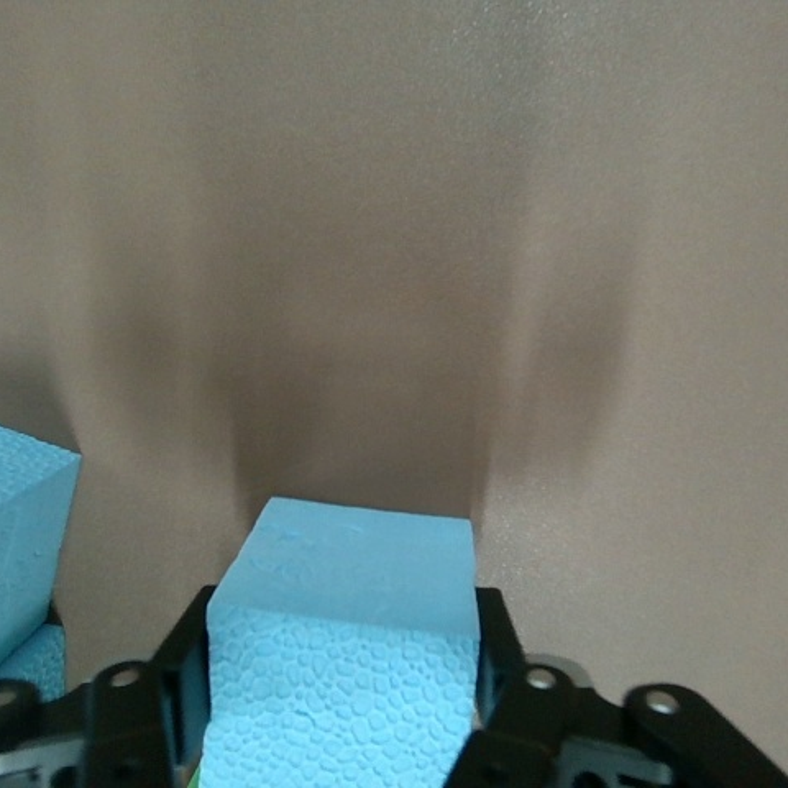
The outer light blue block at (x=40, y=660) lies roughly 0.105 m from the fingertips.
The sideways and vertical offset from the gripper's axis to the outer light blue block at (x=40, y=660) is 0.098 m left and 0.021 m down.
